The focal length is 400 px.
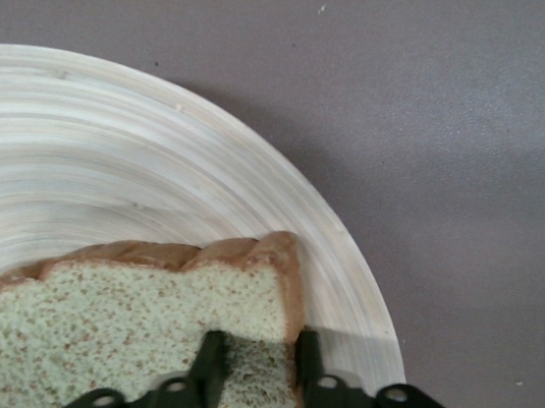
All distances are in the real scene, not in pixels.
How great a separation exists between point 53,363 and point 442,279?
171 mm

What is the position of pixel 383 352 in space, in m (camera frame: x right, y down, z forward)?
(0.041, 0.055, 0.143)

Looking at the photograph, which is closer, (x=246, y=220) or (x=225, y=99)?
(x=246, y=220)

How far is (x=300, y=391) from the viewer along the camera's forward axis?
138 millimetres

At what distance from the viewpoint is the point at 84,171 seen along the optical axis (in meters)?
0.157

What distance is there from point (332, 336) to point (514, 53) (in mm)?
140

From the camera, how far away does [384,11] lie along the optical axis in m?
0.164

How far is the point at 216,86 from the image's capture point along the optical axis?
0.173m

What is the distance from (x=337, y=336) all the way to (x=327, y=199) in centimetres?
5.9

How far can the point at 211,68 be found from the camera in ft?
0.563

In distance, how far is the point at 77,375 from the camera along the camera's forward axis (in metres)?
0.159

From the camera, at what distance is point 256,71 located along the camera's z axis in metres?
0.171

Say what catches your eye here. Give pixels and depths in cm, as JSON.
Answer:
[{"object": "plate", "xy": [112, 147], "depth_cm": 14.9}, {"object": "bread", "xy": [112, 319], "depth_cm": 15.3}]

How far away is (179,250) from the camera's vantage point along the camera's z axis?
0.517 feet

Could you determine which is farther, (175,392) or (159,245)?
(159,245)

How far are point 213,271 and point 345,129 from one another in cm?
8.4

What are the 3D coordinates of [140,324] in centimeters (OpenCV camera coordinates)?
(-5.0, 4.6, 15.1)

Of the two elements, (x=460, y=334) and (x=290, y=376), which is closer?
(x=290, y=376)
